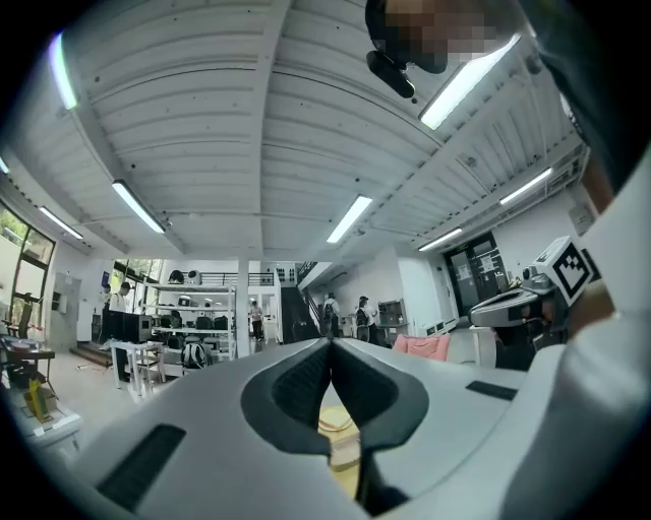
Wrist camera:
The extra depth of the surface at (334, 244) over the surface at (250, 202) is 1.78 metres.
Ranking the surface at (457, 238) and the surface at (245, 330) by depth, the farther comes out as the surface at (457, 238).
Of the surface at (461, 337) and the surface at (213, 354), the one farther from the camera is the surface at (461, 337).
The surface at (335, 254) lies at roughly 4.31 metres from the camera.
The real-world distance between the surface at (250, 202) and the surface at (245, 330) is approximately 2.54 metres.
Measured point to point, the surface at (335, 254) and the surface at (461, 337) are 4.15 metres apart.
